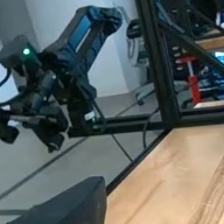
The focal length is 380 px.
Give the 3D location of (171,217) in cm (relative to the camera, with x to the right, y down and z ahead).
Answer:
(7.5, 13.5, 48.0)

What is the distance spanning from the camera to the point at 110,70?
492.0 centimetres

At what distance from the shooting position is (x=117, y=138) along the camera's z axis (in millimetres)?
961

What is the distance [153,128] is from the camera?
0.888m

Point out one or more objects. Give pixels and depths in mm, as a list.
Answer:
- table [203, 218]: 456 mm

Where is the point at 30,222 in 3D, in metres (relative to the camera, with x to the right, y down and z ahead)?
(-0.016, 0.022, 0.081)

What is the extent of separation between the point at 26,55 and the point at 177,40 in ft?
1.042

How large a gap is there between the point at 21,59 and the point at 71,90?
0.142 metres

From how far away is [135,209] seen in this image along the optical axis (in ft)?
1.737

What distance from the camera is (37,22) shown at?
513.6 cm

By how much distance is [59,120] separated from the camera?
892mm

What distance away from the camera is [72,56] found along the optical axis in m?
0.931

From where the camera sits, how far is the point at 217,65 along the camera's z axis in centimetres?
75.9
